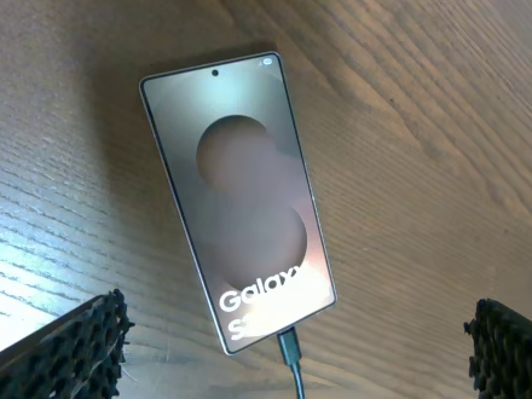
**Question:** How far left or right of the fingertips is the phone seen at (220, 113)?
**Answer:** To line the gripper up with the phone seen at (220, 113), it needs to move 0.046 m left.

**Question:** How far off is the phone seen at (220, 113) from whoever took this picture?
**Answer:** The camera is separated from the phone seen at (220, 113) by 0.209 m.

**Question:** Using the camera on my hand, how far up or down is the phone seen at (220, 113) from where I point?
**Answer:** In the wrist camera image, the vertical offset of the phone seen at (220, 113) from the gripper's pointing line is 0.013 m up.

